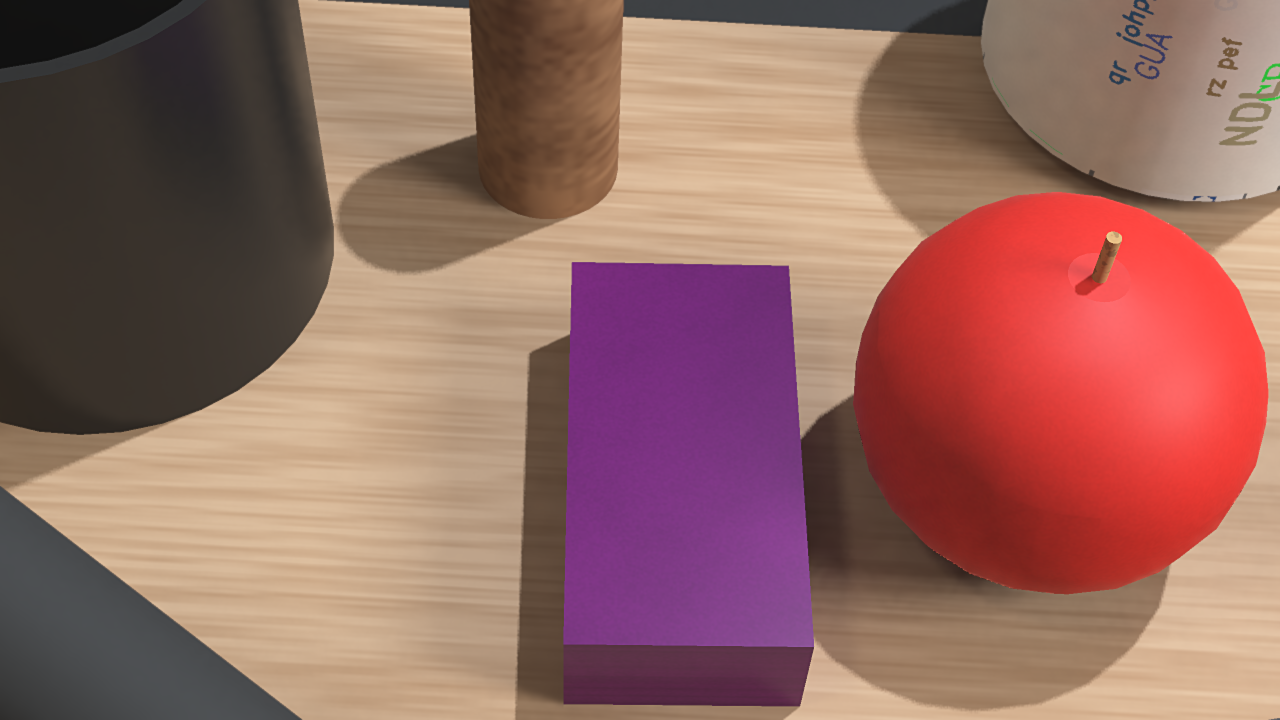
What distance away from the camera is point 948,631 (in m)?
0.338

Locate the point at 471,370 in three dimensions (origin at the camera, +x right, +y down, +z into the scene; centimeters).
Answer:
(-3.4, 0.2, 36.8)

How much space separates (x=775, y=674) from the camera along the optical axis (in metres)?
0.317

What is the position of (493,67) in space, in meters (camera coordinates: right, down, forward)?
(-0.029, -0.057, 0.361)

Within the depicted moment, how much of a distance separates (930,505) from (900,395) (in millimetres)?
19

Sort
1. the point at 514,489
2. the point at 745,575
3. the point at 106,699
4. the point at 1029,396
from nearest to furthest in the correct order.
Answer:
the point at 106,699
the point at 1029,396
the point at 745,575
the point at 514,489

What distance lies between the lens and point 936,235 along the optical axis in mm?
325

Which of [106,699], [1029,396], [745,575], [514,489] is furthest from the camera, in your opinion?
[514,489]

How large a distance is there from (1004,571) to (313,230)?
0.148m

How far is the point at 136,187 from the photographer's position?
307 millimetres

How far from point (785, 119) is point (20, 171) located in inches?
6.94

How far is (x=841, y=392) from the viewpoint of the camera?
368mm

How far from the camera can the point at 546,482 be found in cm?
35.3

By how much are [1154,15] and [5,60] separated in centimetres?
23.3

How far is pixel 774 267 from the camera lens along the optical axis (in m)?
0.357

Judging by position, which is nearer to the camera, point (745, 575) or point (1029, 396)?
point (1029, 396)

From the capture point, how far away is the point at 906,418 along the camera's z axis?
0.309 metres

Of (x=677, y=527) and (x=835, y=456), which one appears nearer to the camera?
(x=677, y=527)

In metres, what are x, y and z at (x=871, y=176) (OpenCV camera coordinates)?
(0.050, -0.040, 0.402)

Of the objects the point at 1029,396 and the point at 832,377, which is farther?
the point at 832,377

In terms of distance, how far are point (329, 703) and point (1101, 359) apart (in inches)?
5.71

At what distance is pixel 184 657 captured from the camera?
0.192 meters

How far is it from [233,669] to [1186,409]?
0.548 feet
